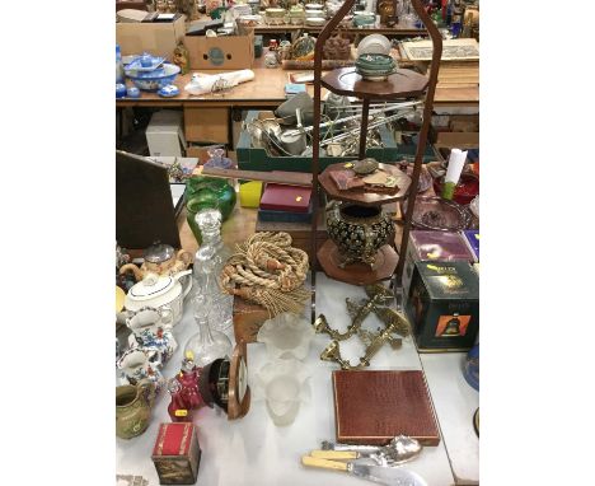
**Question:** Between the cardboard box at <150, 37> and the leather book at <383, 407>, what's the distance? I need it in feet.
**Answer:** 8 ft

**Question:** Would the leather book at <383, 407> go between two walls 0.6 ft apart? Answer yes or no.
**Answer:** no

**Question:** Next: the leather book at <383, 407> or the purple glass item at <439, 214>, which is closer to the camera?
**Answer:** the leather book

